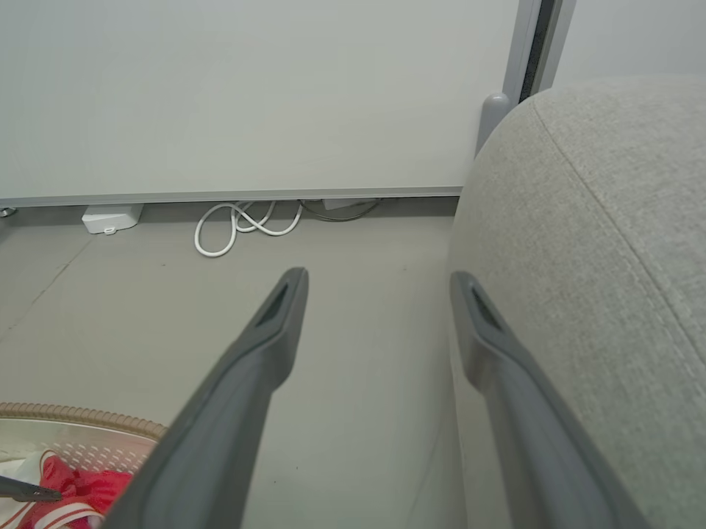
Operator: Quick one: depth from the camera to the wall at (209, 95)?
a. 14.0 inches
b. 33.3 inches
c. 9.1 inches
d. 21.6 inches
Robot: d
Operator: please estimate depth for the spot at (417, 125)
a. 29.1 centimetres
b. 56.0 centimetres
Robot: b
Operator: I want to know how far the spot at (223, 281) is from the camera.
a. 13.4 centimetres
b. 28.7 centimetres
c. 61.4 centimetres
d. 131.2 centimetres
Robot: c
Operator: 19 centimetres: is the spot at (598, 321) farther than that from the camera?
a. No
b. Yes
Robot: a
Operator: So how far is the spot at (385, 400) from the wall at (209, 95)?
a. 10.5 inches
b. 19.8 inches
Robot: b
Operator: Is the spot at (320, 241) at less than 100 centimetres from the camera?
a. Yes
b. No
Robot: a
